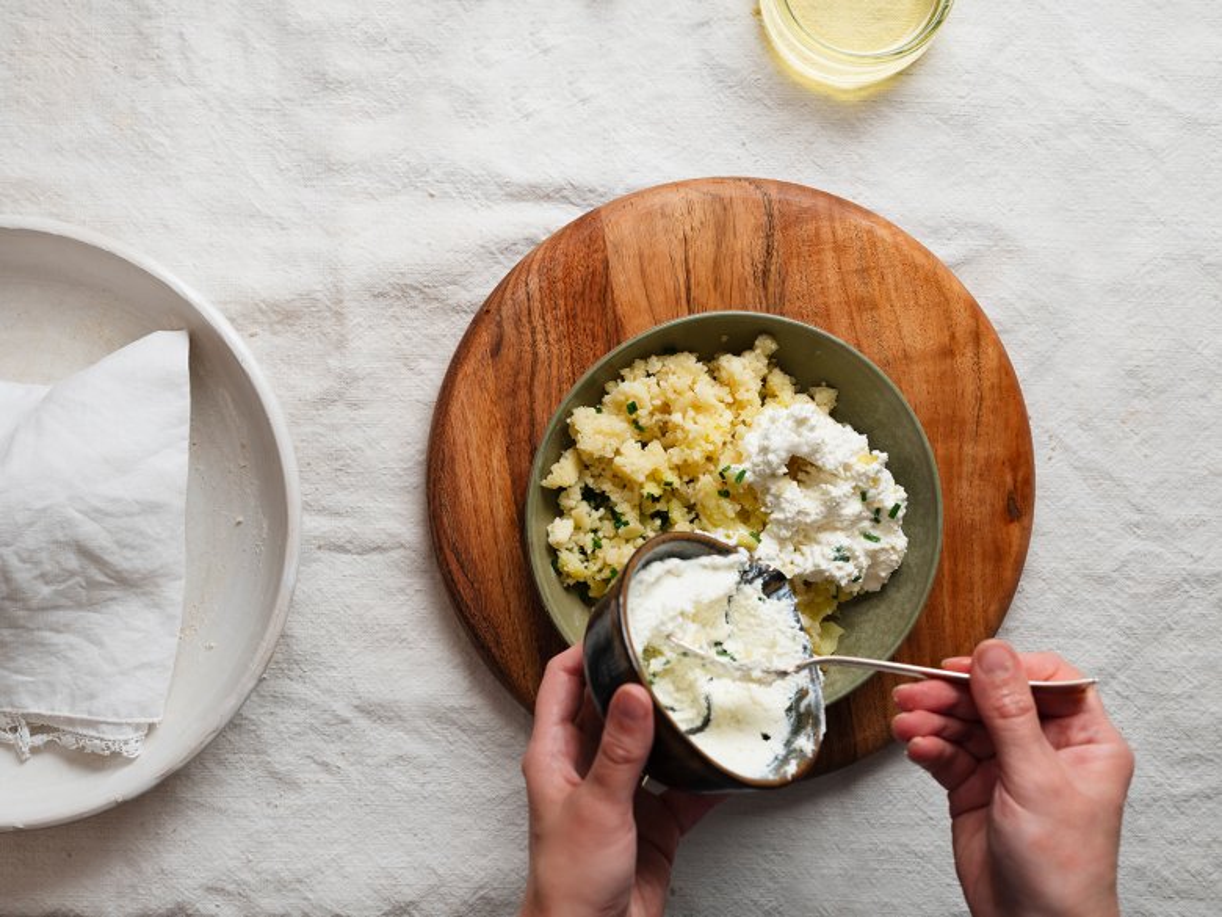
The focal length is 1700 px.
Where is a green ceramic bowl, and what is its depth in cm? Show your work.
Pixel: (854, 409)
Endpoints: (560, 406), (939, 516)
Size in pixels = √((939 - 560)² + (516 - 406)²) = 395 px
Physical size ≈ 17.9 cm
Depth = focal length × physical size / size in pixels = 1700 × 17.9 / 395 = 77.0 cm
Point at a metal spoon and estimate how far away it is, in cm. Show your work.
Pixel: (854, 662)
Endpoints: (666, 637), (1092, 684)
Size in pixels = √((1092 - 666)² + (684 - 637)²) = 429 px
Physical size ≈ 17.4 cm
Depth = focal length × physical size / size in pixels = 1700 × 17.4 / 429 = 69.0 cm
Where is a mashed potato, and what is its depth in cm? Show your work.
Pixel: (674, 467)
Endpoints: (549, 540), (834, 389)
Size in pixels = √((834 - 549)² + (540 - 389)²) = 323 px
Physical size ≈ 14.6 cm
Depth = focal length × physical size / size in pixels = 1700 × 14.6 / 323 = 76.8 cm
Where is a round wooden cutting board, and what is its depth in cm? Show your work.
Pixel: (729, 273)
Endpoints: (442, 391), (1025, 409)
Size in pixels = √((1025 - 442)² + (409 - 391)²) = 583 px
Physical size ≈ 27.7 cm
Depth = focal length × physical size / size in pixels = 1700 × 27.7 / 583 = 80.8 cm
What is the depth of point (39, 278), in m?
0.819
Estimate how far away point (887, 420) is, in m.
0.773
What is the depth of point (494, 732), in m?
0.826
